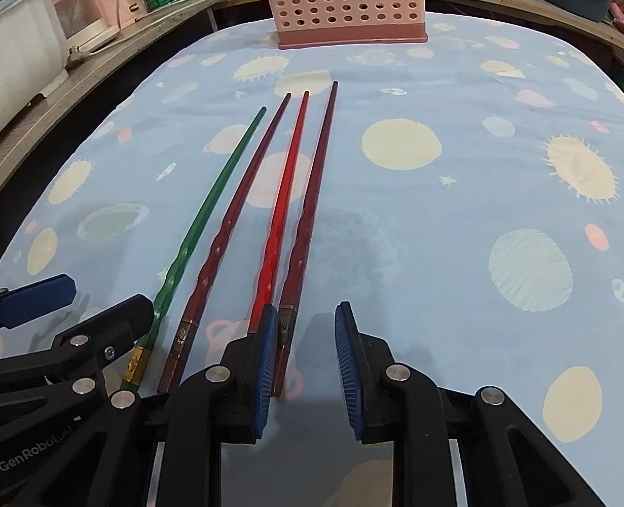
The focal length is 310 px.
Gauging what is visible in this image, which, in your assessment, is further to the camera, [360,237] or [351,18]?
[351,18]

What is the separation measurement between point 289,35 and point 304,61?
0.237ft

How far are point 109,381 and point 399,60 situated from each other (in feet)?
1.157

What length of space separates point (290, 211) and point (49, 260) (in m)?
0.207

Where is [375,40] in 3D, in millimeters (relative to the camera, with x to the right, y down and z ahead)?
(76, -247, 300)

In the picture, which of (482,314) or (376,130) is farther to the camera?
(376,130)

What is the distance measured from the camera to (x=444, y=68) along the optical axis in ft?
0.796

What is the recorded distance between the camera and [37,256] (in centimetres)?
19.8

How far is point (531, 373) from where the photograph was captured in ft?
0.339

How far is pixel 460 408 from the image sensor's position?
71 mm

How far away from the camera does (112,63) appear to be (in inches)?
12.23

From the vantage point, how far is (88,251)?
18.7cm

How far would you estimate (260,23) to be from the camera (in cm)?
42.9

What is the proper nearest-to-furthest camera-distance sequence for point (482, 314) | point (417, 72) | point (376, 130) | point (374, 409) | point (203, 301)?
1. point (374, 409)
2. point (482, 314)
3. point (203, 301)
4. point (376, 130)
5. point (417, 72)

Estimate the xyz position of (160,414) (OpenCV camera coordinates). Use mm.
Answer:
(-39, 43, 68)

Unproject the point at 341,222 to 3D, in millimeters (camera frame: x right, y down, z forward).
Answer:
(16, -16, 163)

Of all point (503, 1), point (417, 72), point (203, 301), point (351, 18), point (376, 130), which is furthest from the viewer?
point (503, 1)

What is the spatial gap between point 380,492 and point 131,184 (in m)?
0.259

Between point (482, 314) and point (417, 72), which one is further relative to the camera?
point (417, 72)

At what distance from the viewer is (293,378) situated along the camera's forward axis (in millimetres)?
124

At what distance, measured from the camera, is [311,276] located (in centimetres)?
14.9

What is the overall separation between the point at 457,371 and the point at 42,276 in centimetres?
28.7

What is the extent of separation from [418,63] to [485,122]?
0.114m
